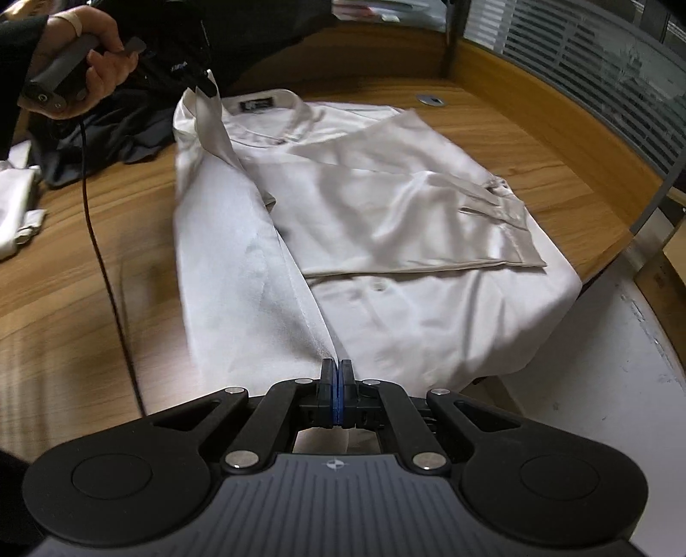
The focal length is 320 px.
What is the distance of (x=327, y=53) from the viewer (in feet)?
1.649

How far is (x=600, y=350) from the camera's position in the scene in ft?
1.800

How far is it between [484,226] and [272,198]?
8.41 inches

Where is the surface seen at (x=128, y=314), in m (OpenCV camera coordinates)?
(-0.167, 0.020, 0.222)

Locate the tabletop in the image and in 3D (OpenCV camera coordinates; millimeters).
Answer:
[64,266], at (-282, -24, 246)

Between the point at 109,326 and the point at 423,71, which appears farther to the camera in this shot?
the point at 423,71

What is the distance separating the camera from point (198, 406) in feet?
0.240

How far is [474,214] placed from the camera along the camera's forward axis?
1.003 feet

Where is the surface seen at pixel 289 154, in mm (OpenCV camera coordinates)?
(-52, -155, 344)

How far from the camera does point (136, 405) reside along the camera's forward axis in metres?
0.184

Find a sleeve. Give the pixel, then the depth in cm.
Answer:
[450, 205], 31.0 cm

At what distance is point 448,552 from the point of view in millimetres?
31

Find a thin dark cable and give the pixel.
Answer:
(101, 263)

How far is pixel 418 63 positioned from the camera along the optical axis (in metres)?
0.574

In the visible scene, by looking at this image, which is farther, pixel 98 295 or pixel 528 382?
pixel 528 382

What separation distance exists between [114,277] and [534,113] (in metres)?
0.725

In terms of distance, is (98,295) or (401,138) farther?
(401,138)

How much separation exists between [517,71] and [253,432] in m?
0.722

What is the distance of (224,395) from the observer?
8.0cm

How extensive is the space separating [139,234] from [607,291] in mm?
818
